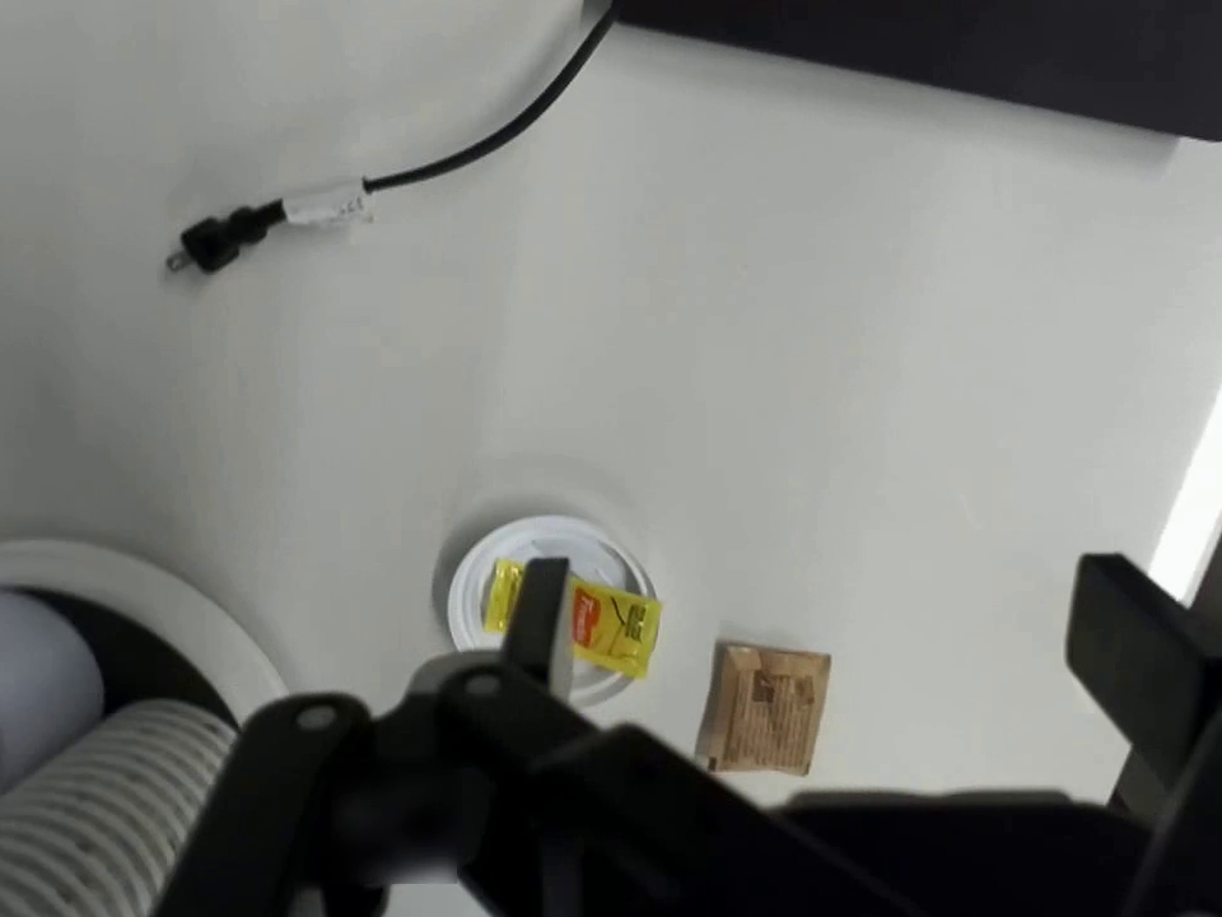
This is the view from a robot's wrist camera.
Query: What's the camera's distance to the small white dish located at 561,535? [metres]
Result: 0.397 metres
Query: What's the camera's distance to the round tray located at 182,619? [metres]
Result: 0.419 metres
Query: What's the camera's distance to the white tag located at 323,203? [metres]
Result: 0.376 metres
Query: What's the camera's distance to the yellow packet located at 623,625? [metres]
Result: 0.399 metres
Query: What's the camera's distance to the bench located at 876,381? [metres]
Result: 0.378 metres
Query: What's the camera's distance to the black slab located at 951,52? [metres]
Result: 0.333 metres
